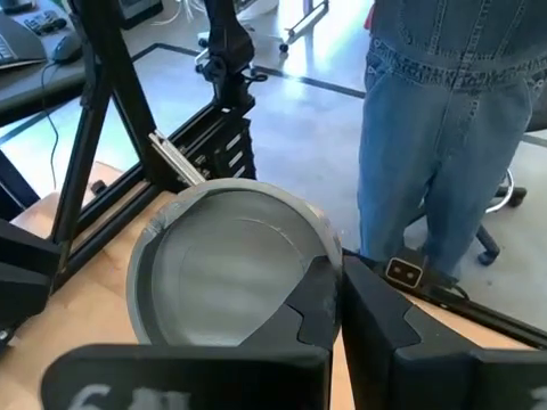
Q: What is the distance between the camera and the point at (392, 35) in millimetres? Answer in a sentence.
A: It's 667 millimeters away.
Q: What is the distance between the camera and the point at (21, 257) in millimetres? Answer in a sentence.
A: It's 118 millimeters away.
Q: What is the distance between the camera and the point at (149, 180) in millimetres? Answer in a sentence.
A: It's 665 millimeters away.
Q: What is the distance between the camera and the point at (90, 134) in millimetres? Answer in a sentence.
A: It's 515 millimeters away.
Q: What is the distance between the camera and the point at (75, 254) in millimetres? Answer in a sentence.
A: It's 567 millimeters away.
Q: What is the distance between the camera and the point at (285, 115) in millimetres? Answer in a sentence.
A: It's 2305 millimeters away.
